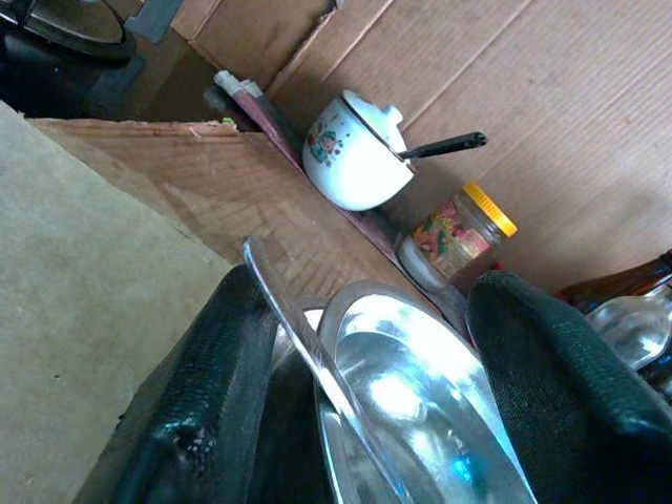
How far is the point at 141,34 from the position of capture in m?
0.355

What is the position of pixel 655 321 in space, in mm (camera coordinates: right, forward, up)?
(263, 348, -62)

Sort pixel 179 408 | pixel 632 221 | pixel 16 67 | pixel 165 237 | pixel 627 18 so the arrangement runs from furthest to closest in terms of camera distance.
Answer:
pixel 632 221 → pixel 627 18 → pixel 16 67 → pixel 165 237 → pixel 179 408

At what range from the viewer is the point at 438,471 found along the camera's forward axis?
0.169 meters

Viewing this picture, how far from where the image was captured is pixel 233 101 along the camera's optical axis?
449 millimetres

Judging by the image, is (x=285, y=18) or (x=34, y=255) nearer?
(x=34, y=255)

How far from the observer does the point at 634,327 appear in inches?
13.90

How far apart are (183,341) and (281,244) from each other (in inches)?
8.74

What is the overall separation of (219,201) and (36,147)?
0.118m

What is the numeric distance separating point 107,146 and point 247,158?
15.4 centimetres

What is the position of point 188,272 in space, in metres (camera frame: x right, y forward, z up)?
(-0.059, 0.170, -0.010)

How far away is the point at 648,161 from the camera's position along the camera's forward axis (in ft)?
1.603

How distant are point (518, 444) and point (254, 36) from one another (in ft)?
1.817

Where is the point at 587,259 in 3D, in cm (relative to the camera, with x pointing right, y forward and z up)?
(31.5, 53.1, -1.6)

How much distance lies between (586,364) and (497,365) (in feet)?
0.092

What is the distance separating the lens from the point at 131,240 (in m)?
0.158

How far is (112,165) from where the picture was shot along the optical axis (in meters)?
0.203

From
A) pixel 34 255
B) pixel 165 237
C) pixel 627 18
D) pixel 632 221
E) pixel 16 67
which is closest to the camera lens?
pixel 34 255

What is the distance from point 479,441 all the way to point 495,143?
1.358 ft

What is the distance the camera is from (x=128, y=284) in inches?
5.75

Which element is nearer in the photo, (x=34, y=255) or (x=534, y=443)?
(x=534, y=443)

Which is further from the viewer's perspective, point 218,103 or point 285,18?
point 285,18

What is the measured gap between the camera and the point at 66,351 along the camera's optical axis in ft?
0.384
